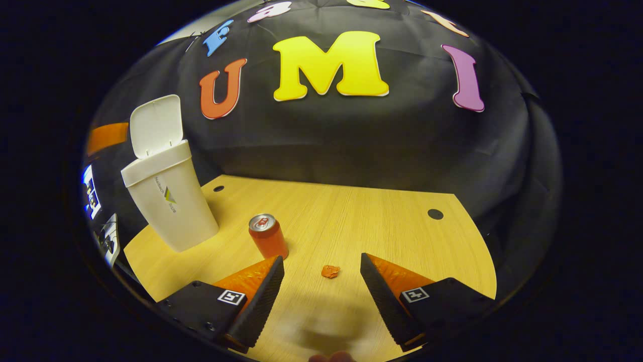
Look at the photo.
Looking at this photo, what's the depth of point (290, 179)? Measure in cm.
Estimated at 62.7 cm.
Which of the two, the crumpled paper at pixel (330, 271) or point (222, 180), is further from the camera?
Point (222, 180), it's more distant.
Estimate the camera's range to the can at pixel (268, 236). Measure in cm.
It's roughly 25.4 cm from the lens.
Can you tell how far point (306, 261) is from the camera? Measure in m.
The camera is 0.301 m from point (306, 261).
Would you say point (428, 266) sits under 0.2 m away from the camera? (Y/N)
N
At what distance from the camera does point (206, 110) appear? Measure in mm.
Approximately 499 mm.
